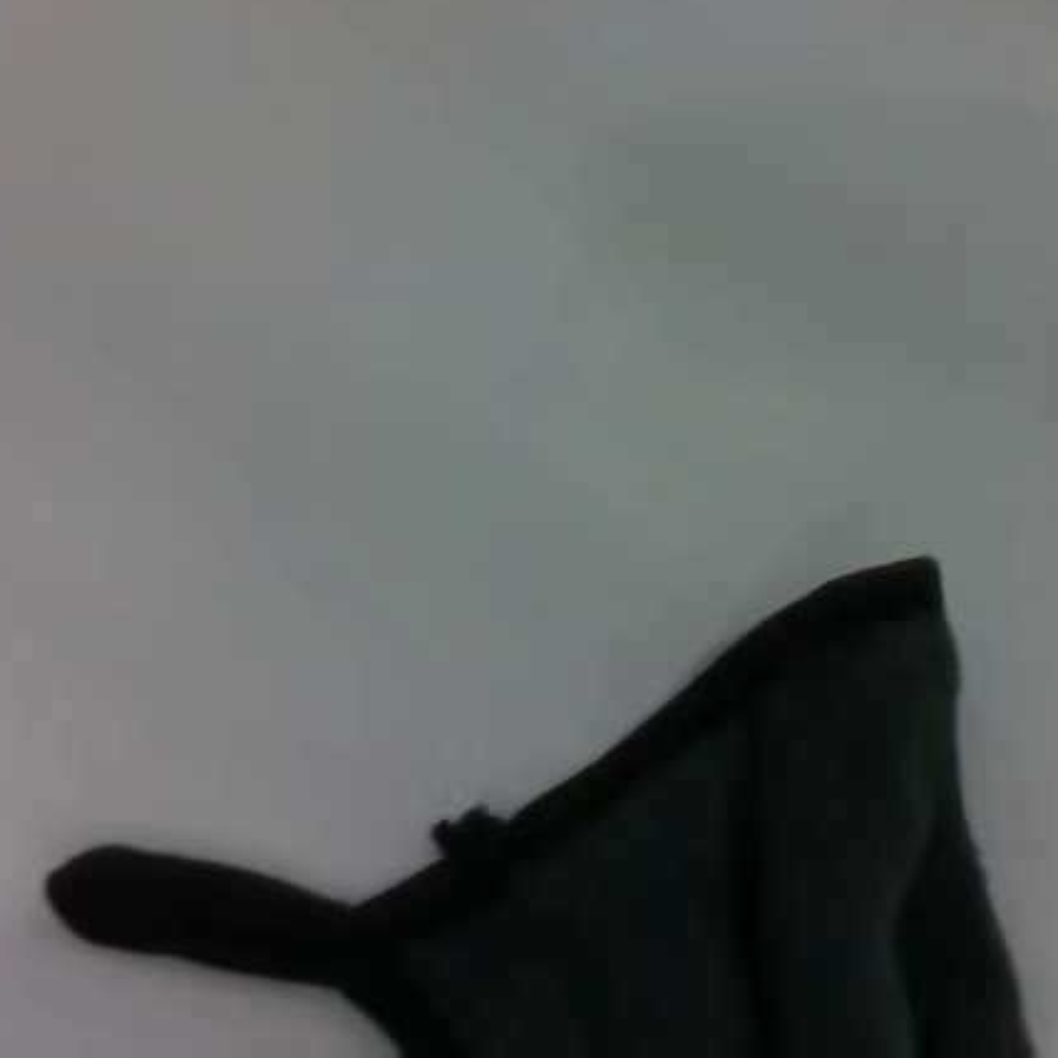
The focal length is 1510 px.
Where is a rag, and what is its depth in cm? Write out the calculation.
Position in the image: (773, 863)
Endpoints: (188, 961), (965, 809)
Span in pixels = √((965 − 188)² + (961 − 809)²) = 792 px
Physical span ≈ 12.3 cm
Depth = focal length × physical span ÷ span in pixels = 1510 × 12.3 ÷ 792 = 23.5 cm
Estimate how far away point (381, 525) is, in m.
0.266
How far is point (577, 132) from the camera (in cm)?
31.1
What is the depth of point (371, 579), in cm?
26.1
